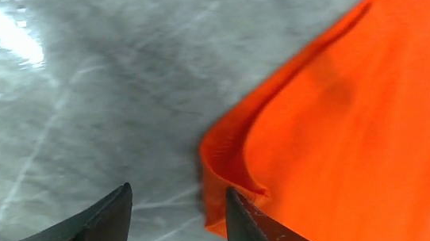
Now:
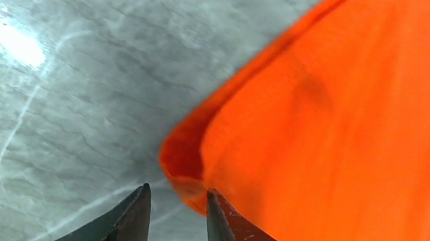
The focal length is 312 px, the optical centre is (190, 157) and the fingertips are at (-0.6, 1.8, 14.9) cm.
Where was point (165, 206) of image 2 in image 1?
[173, 222]
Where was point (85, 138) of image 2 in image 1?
[98, 163]
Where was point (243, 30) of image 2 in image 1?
[249, 60]
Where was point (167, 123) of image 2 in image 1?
[174, 146]
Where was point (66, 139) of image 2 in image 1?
[80, 164]
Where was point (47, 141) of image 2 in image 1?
[62, 166]
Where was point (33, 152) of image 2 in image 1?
[49, 176]
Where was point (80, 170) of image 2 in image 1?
[93, 191]
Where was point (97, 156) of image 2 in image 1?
[109, 179]
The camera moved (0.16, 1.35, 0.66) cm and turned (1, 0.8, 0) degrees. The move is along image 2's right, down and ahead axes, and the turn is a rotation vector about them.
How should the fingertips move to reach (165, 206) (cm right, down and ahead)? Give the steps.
Match in image 1: (173, 222)
Lens distortion: small
Without the rotation = (173, 222) rotated by (-1, -0.8, 0) degrees = (169, 228)
Shift in y = 228 - 206 = 22 px
Pixels from centre = 228 - 157 = 71 px
Depth = (focal length * move down - pixels from centre * move ahead) / shift = (312 * 1.35 - 71 * 0.66) / 22 = (421.2 - 46.86) / 22 = 374.34 / 22 = 17.0 cm
Right of the camera = (x - centre x) * depth / focal length = (165 - 190) * 17.0 / 312 = -1.4 cm
Down from the camera = (y - centre y) * depth / focal length = (206 - 157) * 17.0 / 312 = 2.7 cm
From the fingertips = (right, down, depth) - fingertips = (-1.4, 2.7, 17.0) - (-0.6, 1.8, 14.9) = (-0.8, 0.9, 2.1) cm
Between the fingers? no
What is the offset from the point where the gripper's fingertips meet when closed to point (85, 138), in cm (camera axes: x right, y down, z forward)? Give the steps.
Match in image 1: (98, 163)
Lens distortion: small
Without the rotation = (98, 163) rotated by (-1, -0.8, 0) degrees = (93, 168)
Shift in y = 168 - 138 = 30 px
Pixels from centre = 168 - 157 = 11 px
Depth = (focal length * move down - pixels from centre * move ahead) / shift = (312 * 1.35 - 11 * 0.66) / 30 = (421.2 - 7.26) / 30 = 413.94 / 30 = 13.8 cm
Right of the camera = (x - centre x) * depth / focal length = (85 - 190) * 13.8 / 312 = -4.6 cm
Down from the camera = (y - centre y) * depth / focal length = (138 - 157) * 13.8 / 312 = -0.8 cm
From the fingertips = (right, down, depth) - fingertips = (-4.6, -0.8, 13.8) - (-0.6, 1.8, 14.9) = (-4.0, -2.6, -1.1) cm
Between the fingers? no
